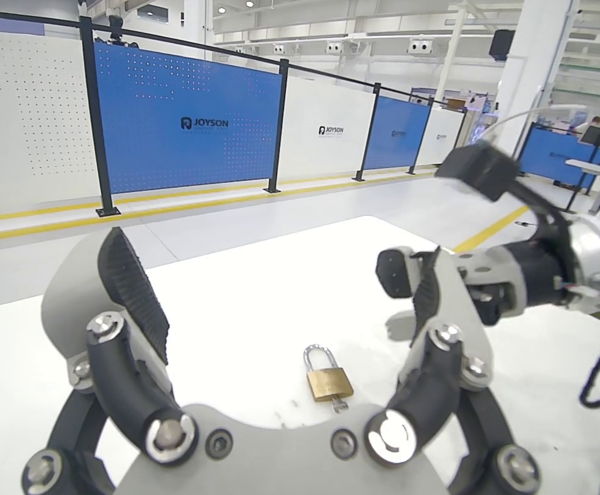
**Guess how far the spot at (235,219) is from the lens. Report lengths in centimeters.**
230.2

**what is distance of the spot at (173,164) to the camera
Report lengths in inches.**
84.8

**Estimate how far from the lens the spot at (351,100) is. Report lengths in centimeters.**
315.5

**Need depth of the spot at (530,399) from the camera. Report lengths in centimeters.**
37.1

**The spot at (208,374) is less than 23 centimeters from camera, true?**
No

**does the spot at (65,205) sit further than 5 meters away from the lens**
No

